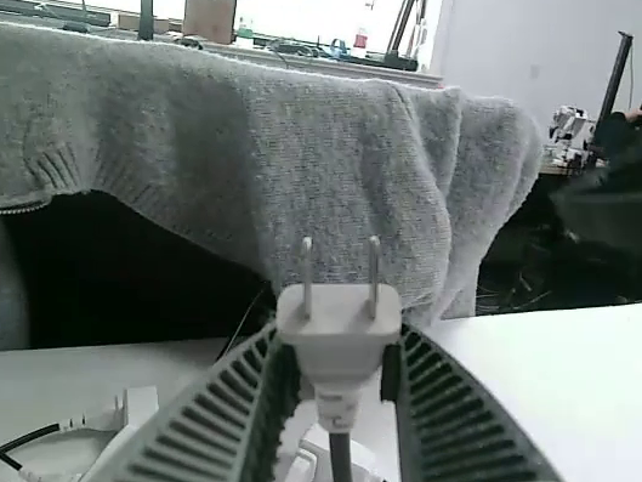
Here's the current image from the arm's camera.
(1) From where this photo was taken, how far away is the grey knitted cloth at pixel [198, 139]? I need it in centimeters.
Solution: Close to 36.7 cm.
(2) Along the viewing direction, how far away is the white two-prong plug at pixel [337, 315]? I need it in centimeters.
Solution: About 11.8 cm.
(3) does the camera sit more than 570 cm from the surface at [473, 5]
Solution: no
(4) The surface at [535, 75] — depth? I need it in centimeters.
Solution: Roughly 261.6 cm.
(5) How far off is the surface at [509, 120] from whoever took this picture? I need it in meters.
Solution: About 0.433 m from the camera.
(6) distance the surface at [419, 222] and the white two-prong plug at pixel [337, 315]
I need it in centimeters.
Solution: Around 28.5 cm, point to point.
